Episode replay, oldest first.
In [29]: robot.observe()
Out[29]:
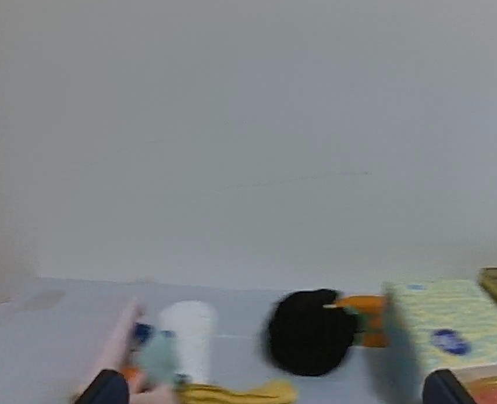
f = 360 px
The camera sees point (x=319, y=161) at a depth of 36.0 centimetres.
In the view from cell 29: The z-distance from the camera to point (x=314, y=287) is 38.9 centimetres.
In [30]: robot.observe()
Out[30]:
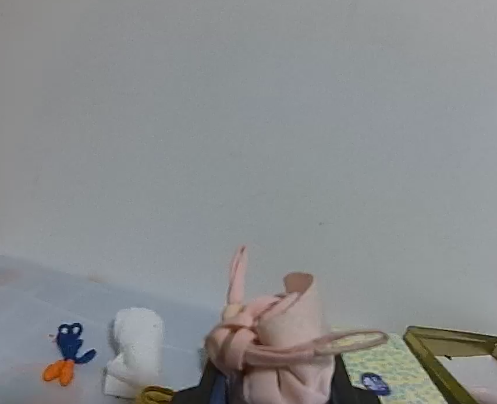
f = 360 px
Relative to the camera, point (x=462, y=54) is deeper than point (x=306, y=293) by 23.8 centimetres.
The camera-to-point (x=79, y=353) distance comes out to 27.4 centimetres.
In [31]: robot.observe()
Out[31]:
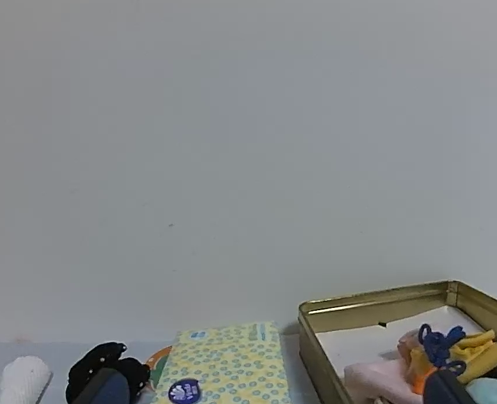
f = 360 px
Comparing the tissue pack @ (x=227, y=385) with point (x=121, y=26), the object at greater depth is point (x=121, y=26).
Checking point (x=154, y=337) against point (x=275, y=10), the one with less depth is point (x=275, y=10).
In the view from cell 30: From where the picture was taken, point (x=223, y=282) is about 41.6 centimetres away.
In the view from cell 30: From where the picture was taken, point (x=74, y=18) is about 36.8 centimetres away.
